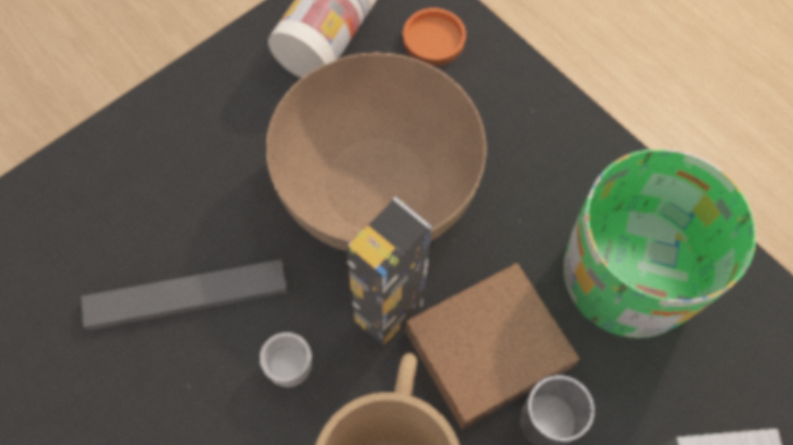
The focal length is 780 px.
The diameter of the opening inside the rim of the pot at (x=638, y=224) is 5 in.
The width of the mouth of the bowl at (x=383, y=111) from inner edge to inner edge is 7 in.
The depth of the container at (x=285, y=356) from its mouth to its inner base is 1 in.
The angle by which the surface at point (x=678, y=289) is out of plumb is 90 deg.
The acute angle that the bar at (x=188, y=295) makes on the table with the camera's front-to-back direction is 77 deg.
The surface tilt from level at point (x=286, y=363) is 0 deg.
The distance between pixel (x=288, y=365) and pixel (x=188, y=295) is 4 in.
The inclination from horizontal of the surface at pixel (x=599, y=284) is 89 deg.
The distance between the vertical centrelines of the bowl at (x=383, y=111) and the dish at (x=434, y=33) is 6 in.
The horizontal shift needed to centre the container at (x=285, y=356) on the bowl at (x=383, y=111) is 7 in.
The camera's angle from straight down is 25 deg.
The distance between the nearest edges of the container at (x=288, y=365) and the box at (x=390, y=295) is 2 in.
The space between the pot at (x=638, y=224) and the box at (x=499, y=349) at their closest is 1 in.
